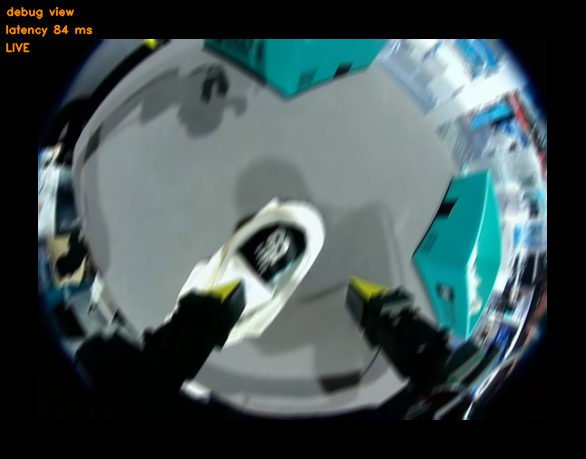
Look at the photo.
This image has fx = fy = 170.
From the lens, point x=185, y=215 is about 0.225 m away.
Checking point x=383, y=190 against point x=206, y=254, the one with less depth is point x=206, y=254.
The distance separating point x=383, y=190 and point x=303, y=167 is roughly 0.152 m.
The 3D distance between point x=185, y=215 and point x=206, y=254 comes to 0.071 m.
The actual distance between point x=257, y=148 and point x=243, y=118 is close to 0.069 m.
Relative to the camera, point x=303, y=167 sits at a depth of 0.255 m.
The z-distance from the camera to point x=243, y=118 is 0.240 m.
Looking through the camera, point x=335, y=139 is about 0.265 m away.
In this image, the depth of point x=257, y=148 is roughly 0.244 m.
